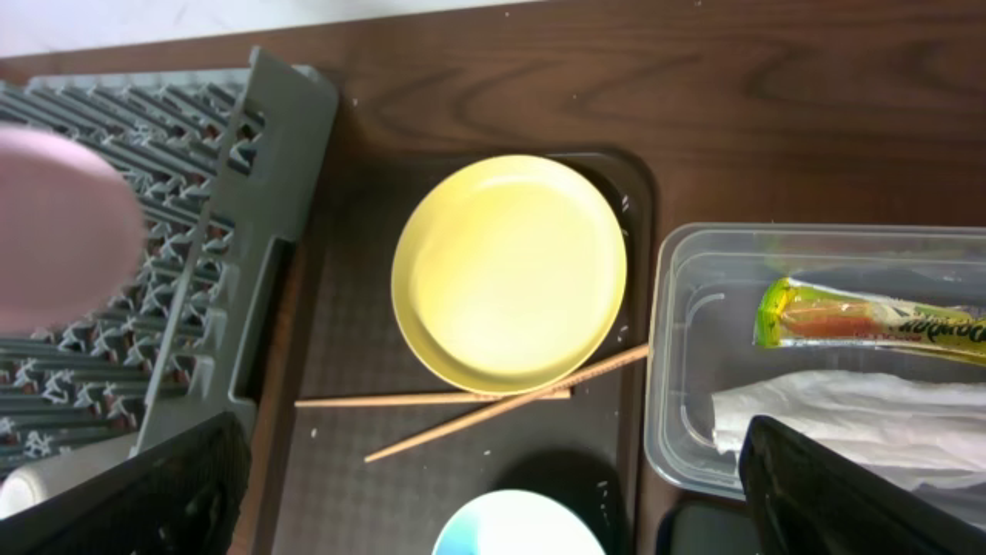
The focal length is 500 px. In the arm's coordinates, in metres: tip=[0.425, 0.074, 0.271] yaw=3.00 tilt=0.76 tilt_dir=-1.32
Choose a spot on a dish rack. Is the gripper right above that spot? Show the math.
Dish rack: at (210, 198)
Spot straight below the gripper: (625, 425)
Offset right in the image ≈ -0.296 m
Offset up in the image ≈ 0.168 m
Image right, in the arm's axes = (cos(yaw), sin(yaw)) = (cos(3.00), sin(3.00)) = (-0.990, 0.141)
Image up, in the arm's axes = (-sin(yaw), cos(yaw)) = (-0.141, -0.990)
Move = offset right × image right + offset up × image up = -0.296 × (-0.990, 0.141) + 0.168 × (-0.141, -0.990) = (0.269, -0.208) m
New position = tip + move = (0.425, 0.074) + (0.269, -0.208) = (0.694, -0.134) m
Distance to move = √(0.269² + (-0.208)²) = 0.340 m
Lined up (within 0.02 m)? 0.340 ≥ 0.02, so no
